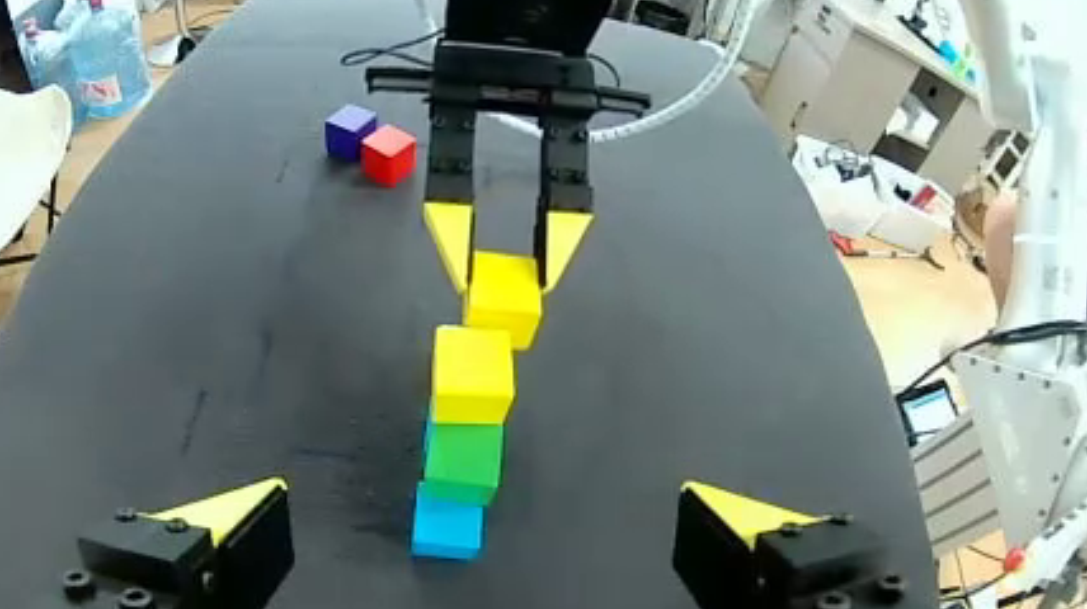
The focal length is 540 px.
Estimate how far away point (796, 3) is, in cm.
164.5
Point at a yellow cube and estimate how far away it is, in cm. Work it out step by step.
Position in the image: (504, 295)
Edges: (469, 292), (541, 307)
Apparent span = sqrt((541 - 469)^2 + (307 - 292)^2) = 74 px
Actual span: about 3.1 cm
Distance from the camera = focal length * actual span / apparent span = 540 * 3.1 / 74 = 22.6 cm
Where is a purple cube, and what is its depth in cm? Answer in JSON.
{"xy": [351, 125], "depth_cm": 39.0}
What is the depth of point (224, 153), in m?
0.401
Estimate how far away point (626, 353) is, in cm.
33.2
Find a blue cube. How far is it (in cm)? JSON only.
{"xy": [448, 531], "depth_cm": 22.1}
